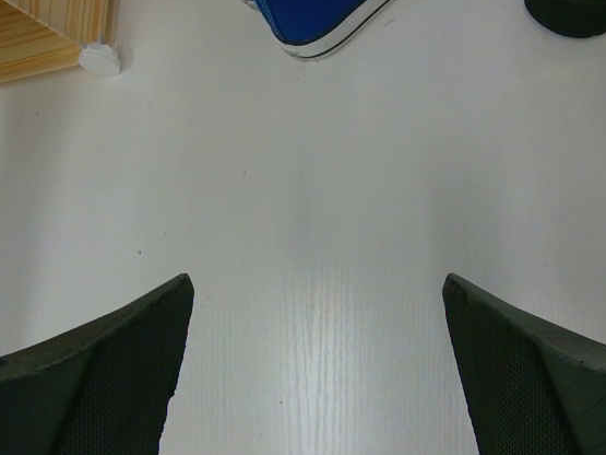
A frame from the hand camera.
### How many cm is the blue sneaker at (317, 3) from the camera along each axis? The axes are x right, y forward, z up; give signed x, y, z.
(-0.3, 30.1, 15.6)

